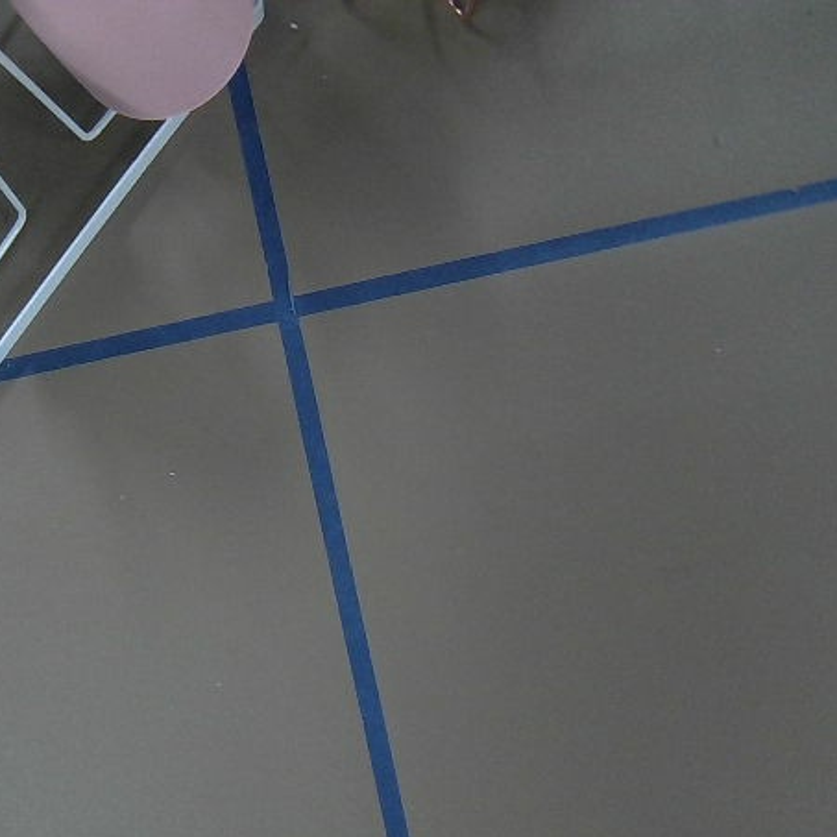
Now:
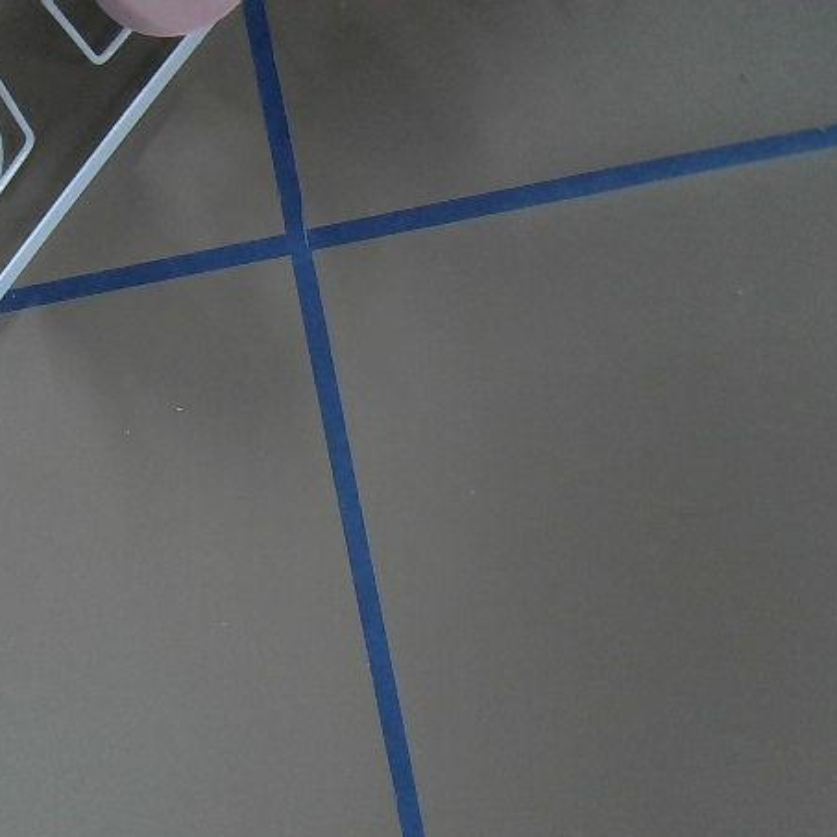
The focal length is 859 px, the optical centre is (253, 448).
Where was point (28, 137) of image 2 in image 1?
[20, 212]
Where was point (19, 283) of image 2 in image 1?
[14, 353]
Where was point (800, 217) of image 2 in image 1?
[776, 275]
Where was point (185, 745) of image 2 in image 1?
[184, 805]
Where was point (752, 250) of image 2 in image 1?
[730, 309]
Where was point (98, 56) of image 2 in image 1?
[87, 133]
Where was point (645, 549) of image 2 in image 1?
[633, 603]
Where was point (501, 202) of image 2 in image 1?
[483, 266]
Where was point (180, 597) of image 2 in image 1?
[176, 658]
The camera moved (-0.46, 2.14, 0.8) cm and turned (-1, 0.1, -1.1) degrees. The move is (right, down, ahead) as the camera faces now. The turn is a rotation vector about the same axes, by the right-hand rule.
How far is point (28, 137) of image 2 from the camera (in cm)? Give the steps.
Match in image 1: (20, 212)
Lens distortion: small
With the camera's turn undone = (20, 212) rotated by (1, -0.1, 1.1) degrees = (22, 191)
Parallax in y = 191 - 137 = 54 px
Pixels from centre = 191 - 448 = -257 px
Depth = (focal length · move down - pixels from centre · move ahead) / parallax = (859 · 2.14 - (-257) · 0.8) / 54 = (1838.26 - (-205.6)) / 54 = 2043.86 / 54 = 37.8 cm
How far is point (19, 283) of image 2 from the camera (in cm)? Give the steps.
Match in image 1: (14, 353)
Lens distortion: small
With the camera's turn undone = (14, 353) rotated by (1, -0.1, 1.1) degrees = (14, 333)
Parallax in y = 333 - 283 = 50 px
Pixels from centre = 333 - 448 = -115 px
Depth = (focal length · move down - pixels from centre · move ahead) / parallax = (859 · 2.14 - (-115) · 0.8) / 50 = (1838.26 - (-92)) / 50 = 1930.26 / 50 = 38.6 cm
